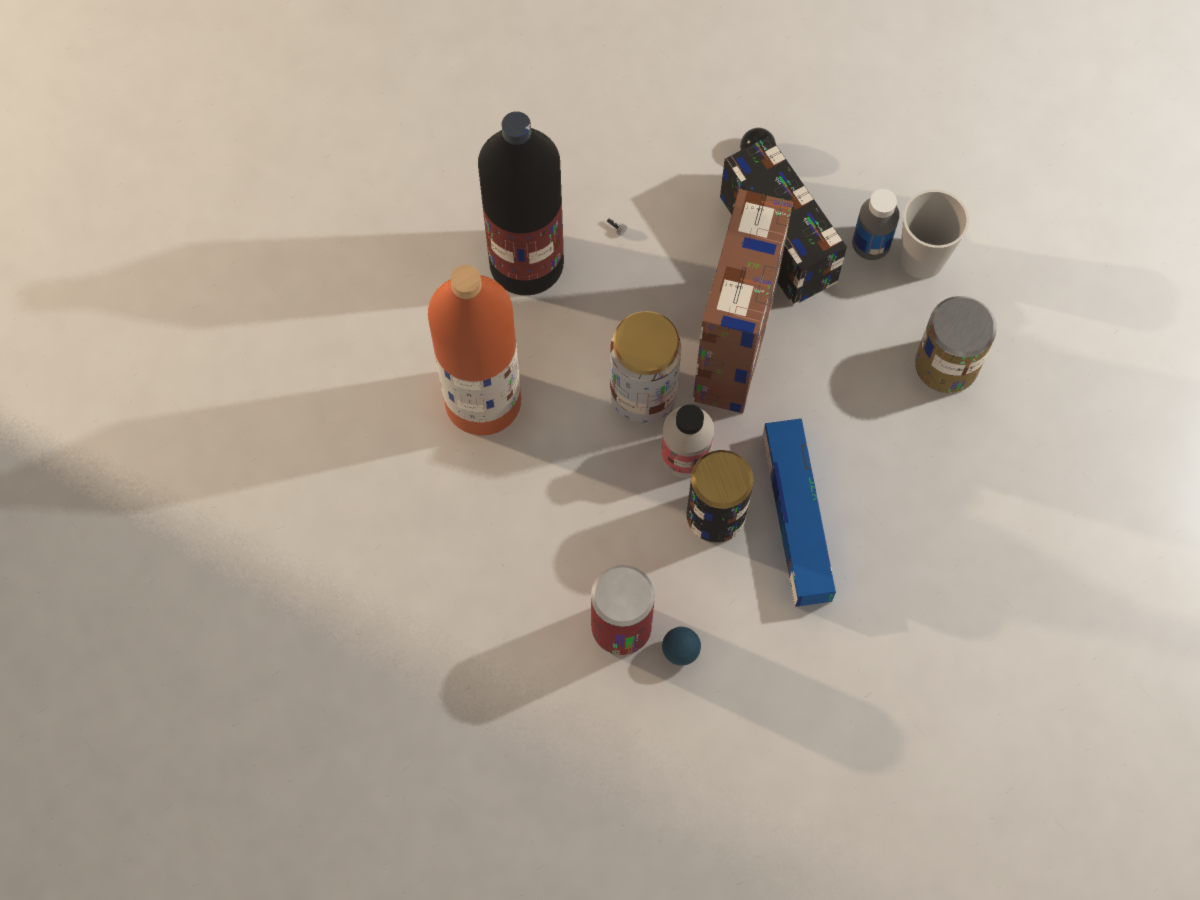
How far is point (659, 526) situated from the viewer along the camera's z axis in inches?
83.83

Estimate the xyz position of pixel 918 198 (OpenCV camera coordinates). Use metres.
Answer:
(0.362, -0.286, 2.172)

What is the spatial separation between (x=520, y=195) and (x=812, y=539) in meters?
0.489

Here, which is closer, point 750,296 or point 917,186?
point 750,296

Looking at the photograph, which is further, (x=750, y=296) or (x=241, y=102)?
(x=241, y=102)

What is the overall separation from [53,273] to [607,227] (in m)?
0.653

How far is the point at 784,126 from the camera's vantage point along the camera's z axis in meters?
2.315

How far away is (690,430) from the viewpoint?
2.050 m

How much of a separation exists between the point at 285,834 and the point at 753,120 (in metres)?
1.005

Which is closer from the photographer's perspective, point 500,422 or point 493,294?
point 493,294

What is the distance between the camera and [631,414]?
215.2 cm

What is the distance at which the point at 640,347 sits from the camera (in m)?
2.048

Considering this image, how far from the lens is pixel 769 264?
2.007 metres

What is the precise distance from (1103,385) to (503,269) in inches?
27.60

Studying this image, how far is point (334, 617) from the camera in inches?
82.30

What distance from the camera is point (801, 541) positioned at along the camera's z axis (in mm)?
2084

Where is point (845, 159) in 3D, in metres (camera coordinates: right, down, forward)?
(0.296, -0.350, 2.299)
